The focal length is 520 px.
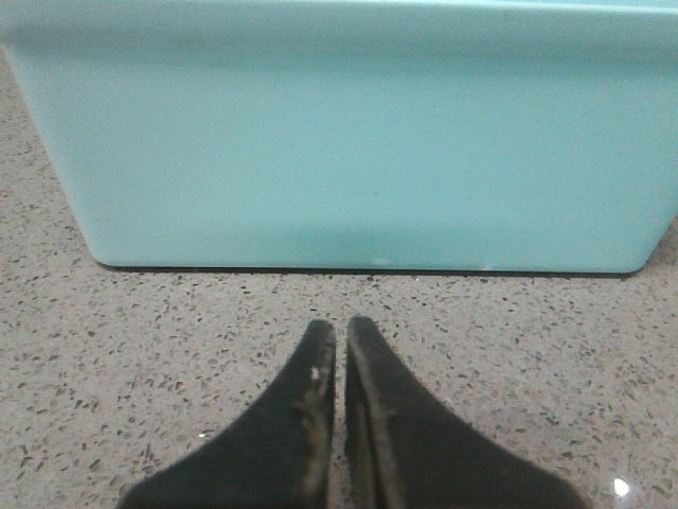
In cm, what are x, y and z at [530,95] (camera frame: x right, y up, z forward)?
(5.8, 4.2, 16.0)

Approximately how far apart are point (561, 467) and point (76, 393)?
0.145 metres

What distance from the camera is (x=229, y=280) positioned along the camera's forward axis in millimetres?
204

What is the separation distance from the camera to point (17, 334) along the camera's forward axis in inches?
7.07

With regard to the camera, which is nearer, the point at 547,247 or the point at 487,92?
the point at 487,92

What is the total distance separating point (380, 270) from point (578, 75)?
10.0 cm

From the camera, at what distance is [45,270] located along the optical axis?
20.6cm

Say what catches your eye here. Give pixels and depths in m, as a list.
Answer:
- blue box [360, 137]: 0.168 m

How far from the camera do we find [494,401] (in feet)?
0.542

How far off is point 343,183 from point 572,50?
80mm

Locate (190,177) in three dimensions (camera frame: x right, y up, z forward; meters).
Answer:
(-0.050, 0.019, 0.177)

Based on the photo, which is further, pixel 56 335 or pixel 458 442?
pixel 56 335

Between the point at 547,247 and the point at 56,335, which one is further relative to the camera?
the point at 547,247

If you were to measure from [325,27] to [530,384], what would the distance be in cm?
12.7

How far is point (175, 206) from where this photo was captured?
0.185 meters

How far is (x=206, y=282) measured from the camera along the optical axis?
0.203 meters

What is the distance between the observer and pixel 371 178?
0.178m

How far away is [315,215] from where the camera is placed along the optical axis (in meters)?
0.188
